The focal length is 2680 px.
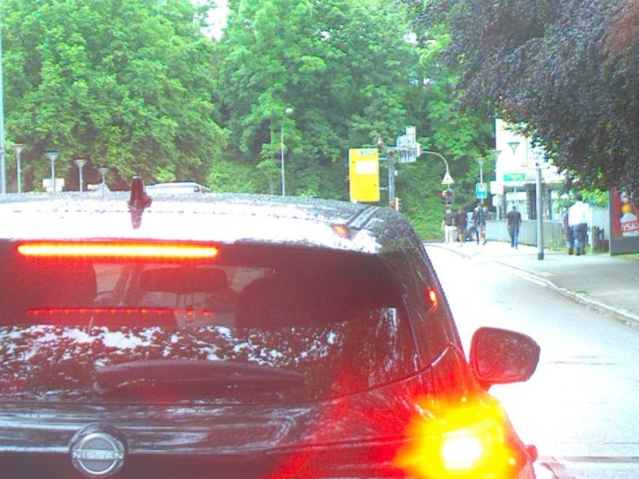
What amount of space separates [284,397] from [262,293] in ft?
0.72

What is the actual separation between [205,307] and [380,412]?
40 cm

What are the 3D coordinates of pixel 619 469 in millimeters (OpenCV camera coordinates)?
(1912, 1464, 17100)

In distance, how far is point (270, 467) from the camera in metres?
5.20

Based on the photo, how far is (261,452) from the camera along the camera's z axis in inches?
204

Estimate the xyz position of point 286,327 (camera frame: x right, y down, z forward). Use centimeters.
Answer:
(-6, 17, 516)

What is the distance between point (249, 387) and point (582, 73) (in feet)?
162

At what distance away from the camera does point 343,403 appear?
5149 mm

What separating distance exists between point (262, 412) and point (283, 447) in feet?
0.26

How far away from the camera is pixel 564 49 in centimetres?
5600

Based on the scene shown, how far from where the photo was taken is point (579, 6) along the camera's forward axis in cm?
5831

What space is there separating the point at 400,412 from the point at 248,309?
356 mm

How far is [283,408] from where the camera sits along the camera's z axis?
203 inches

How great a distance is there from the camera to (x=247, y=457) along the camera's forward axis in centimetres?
517

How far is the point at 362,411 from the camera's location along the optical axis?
5.14 meters

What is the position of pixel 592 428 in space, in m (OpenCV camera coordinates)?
(2.08, 1.43, 20.39)

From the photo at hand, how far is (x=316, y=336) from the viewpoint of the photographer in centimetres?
547

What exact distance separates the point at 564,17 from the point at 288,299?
5857 cm
